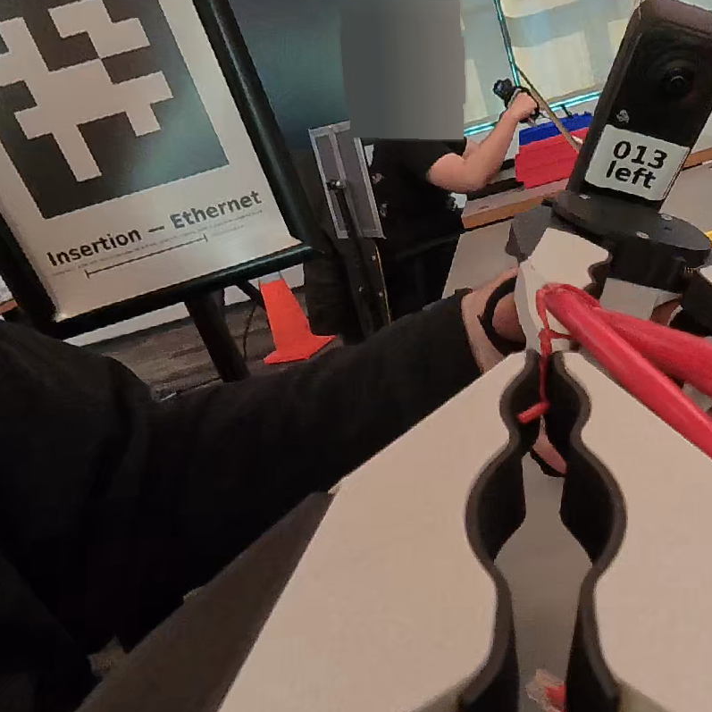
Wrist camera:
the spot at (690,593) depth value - 71 millimeters
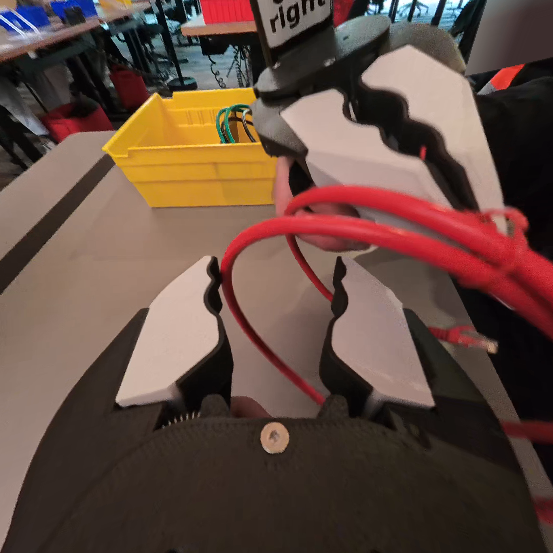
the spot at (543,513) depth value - 162 millimeters
